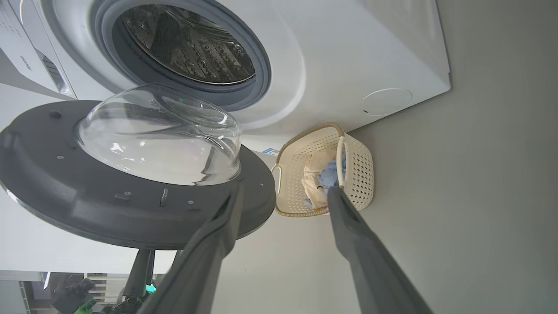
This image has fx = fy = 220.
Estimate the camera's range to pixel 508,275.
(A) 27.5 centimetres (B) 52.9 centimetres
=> (A)
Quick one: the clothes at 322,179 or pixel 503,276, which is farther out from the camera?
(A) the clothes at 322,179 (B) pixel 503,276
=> (A)
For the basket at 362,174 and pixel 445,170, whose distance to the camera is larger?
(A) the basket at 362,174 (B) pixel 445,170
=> (A)
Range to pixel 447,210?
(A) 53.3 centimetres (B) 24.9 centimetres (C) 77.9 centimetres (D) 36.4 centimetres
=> (D)
